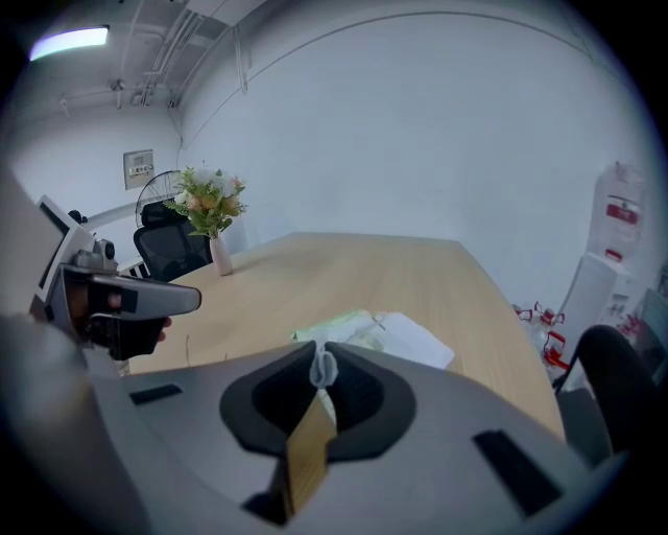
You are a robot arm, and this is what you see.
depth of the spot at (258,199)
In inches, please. 45.9 inches
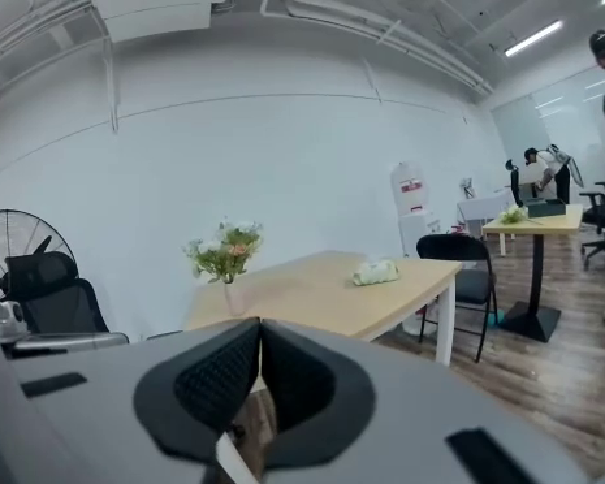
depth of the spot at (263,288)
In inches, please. 37.0 inches
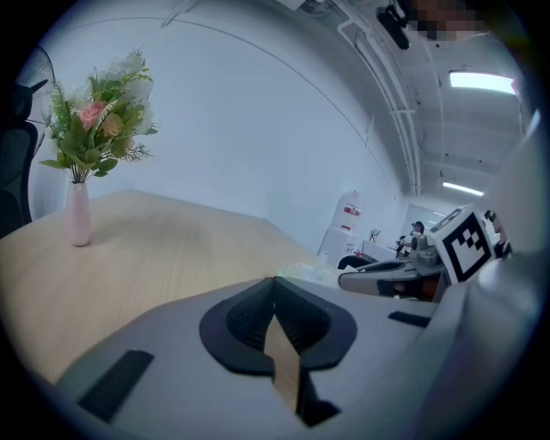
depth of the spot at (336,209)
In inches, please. 57.2 inches
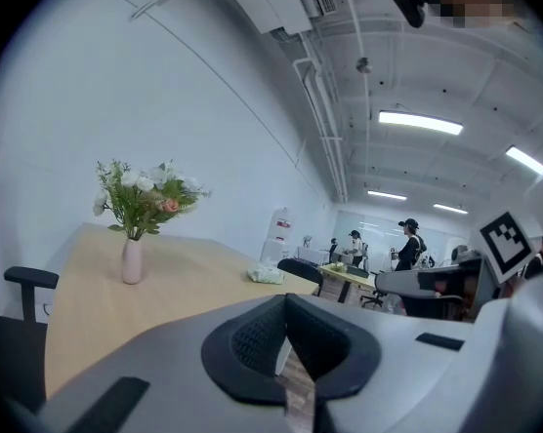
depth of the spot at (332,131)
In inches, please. 79.7 inches
